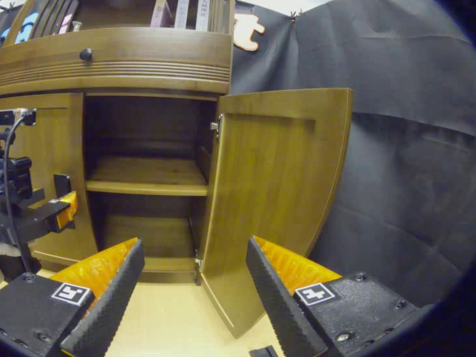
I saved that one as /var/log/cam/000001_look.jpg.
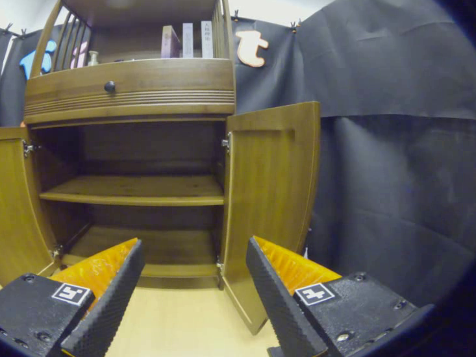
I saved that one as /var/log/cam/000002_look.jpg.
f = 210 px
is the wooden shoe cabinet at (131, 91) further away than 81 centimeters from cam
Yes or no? No
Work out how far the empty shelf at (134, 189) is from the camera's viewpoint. About 52.8 centimeters
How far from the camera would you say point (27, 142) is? About 32.1 centimeters
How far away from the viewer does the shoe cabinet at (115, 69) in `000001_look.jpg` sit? About 28.1 centimeters
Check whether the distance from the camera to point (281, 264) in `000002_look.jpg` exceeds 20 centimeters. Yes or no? No
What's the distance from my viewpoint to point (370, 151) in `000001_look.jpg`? About 68.0 centimeters
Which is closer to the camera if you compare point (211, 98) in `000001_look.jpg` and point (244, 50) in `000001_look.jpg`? Point (211, 98) in `000001_look.jpg`
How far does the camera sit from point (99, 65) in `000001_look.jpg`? About 26.5 centimeters
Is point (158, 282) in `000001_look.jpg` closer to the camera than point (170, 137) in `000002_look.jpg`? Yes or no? Yes
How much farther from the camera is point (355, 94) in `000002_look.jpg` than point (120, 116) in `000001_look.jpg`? 12.4 centimeters
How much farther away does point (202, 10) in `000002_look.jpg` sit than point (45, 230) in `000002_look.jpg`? About 16.9 centimeters
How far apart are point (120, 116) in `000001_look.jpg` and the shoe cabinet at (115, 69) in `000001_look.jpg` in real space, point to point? About 38.0 centimeters
